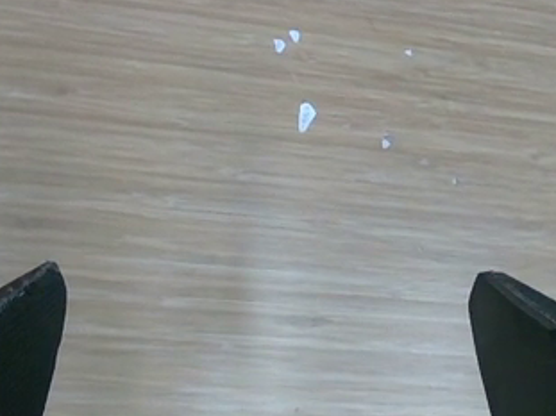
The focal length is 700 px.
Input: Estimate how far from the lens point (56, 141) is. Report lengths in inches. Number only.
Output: 14.0
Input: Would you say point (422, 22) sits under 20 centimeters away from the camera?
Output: No.
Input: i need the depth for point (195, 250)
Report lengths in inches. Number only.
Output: 14.2
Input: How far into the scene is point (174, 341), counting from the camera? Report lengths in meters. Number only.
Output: 0.356
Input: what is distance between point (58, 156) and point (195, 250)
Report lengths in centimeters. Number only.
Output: 8.4
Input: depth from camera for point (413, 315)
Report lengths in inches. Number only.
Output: 14.9
